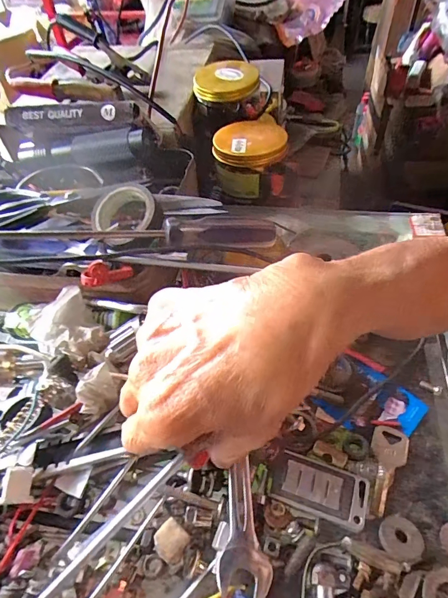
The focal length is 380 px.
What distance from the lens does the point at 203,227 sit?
0.307 m

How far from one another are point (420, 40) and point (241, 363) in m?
2.528

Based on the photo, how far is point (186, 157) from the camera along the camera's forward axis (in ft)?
1.372

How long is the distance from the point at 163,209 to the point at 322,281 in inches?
8.21

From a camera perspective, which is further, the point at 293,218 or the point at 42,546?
the point at 293,218

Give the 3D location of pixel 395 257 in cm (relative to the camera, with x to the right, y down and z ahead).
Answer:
(10.0, -2.4, 22.3)

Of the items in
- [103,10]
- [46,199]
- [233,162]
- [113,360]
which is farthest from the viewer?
[103,10]

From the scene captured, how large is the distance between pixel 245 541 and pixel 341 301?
0.495 feet

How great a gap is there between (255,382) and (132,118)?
12.15 inches

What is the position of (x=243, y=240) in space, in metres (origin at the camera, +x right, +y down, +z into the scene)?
(0.016, -0.048, 0.316)

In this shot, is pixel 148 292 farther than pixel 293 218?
No

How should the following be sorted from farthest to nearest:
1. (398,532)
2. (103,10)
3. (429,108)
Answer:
(429,108) > (103,10) > (398,532)

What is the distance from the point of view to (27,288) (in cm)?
32.0

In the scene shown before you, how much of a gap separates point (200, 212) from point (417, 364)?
0.710 feet

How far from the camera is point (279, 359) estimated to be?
0.156 meters

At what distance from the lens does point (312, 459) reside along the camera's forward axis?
0.843 feet

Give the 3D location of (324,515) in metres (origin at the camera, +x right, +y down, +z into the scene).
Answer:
(0.061, 0.130, 0.231)

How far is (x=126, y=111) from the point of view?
1.189 ft

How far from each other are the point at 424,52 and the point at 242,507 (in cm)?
261.9

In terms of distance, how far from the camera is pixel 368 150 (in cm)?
229.8

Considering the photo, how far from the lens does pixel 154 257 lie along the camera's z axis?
0.990ft

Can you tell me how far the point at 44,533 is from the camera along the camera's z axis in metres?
0.240
